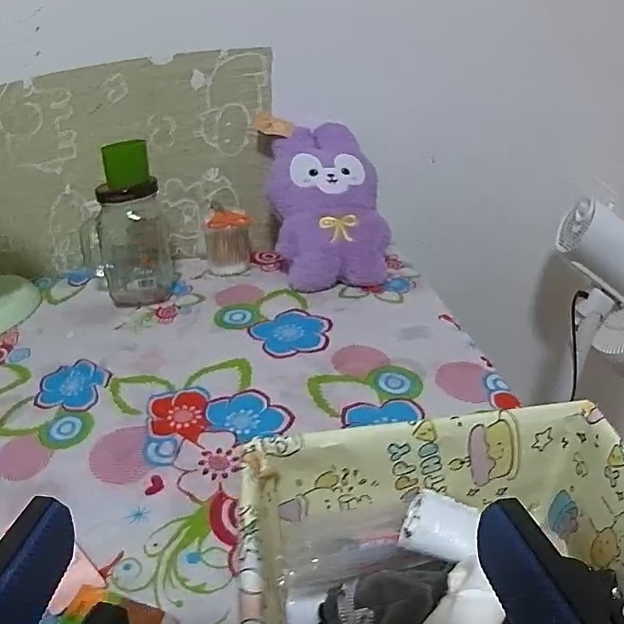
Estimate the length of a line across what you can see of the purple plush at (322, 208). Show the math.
Real size: about 11.7 cm
Endpoints: (279, 216), (375, 200)
Size in the image = sqrt((375 - 279)^2 + (216 - 200)^2) = 97 px
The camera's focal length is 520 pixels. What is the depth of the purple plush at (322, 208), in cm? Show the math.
Distance from the camera = focal length * real size / size in the image = 520 * 11.7 / 97 = 62.7 cm
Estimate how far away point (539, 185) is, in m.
0.717
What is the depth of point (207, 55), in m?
0.580
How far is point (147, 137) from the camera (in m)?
0.627
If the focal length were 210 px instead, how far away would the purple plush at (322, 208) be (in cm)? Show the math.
Distance from the camera = focal length * real size / size in the image = 210 * 11.7 / 97 = 25.3 cm
